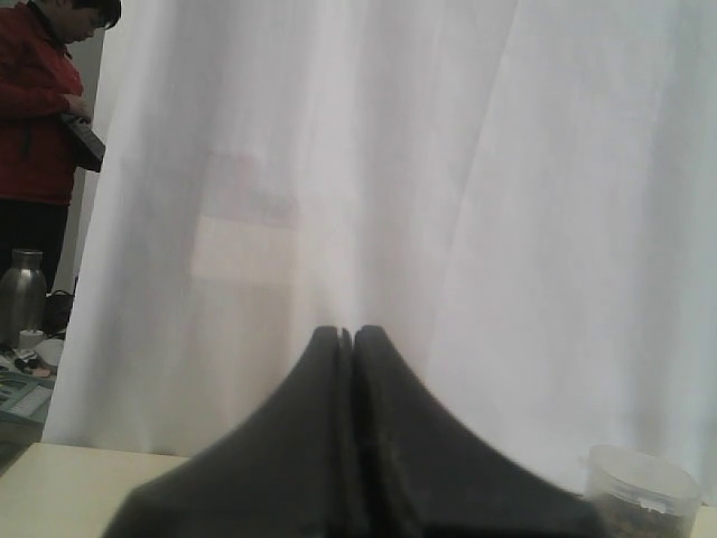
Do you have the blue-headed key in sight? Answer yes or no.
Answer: No.
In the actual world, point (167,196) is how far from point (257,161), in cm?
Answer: 10.7 cm.
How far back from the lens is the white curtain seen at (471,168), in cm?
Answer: 67.5 cm.
